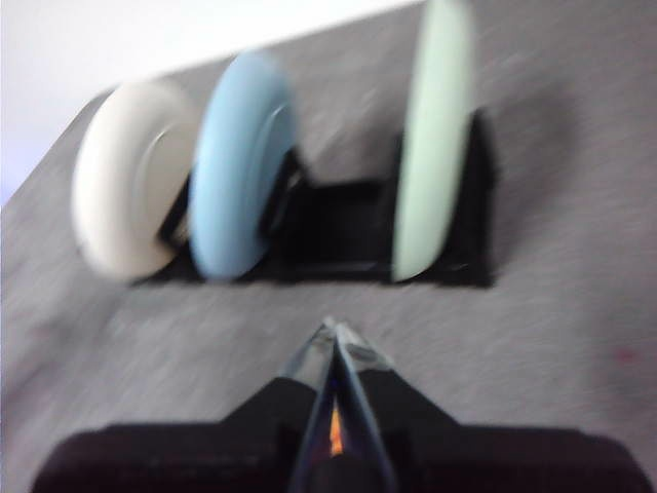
Estimate depth: the rack located at [339, 231]. Answer in a sentence.
=> The rack located at [339, 231] sits about 44.7 cm away.
Find the depth of pixel [458, 214]. Tell me briefly.
=> 30.7 cm or so.
Which of pixel [415, 151] and pixel [315, 402] is the camera farther from? Answer in a sentence.
=> It would be pixel [415, 151].
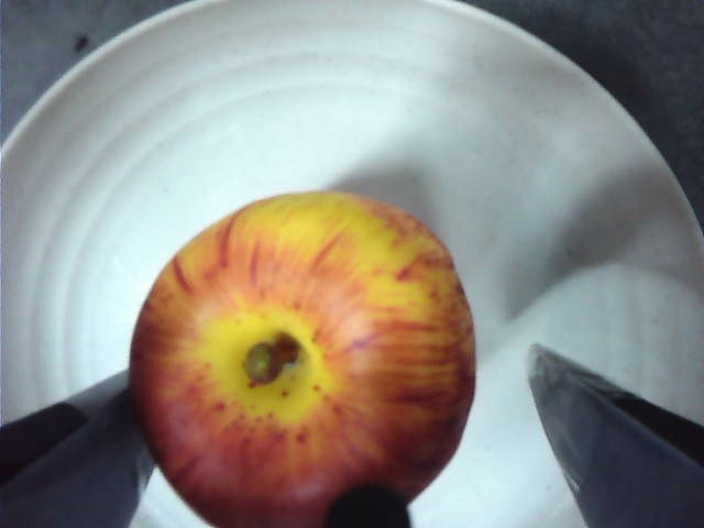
Estimate depth: the plate located at [495, 133]. Answer in a sentence.
=> The plate located at [495, 133] sits about 13.8 cm away.
Find the depth of pixel [472, 289]. Tell me briefly.
=> 14.6 cm or so.
Which of pixel [655, 340] and the apple located at [303, 358] is the camera farther from? Answer in a sentence.
=> It would be pixel [655, 340].
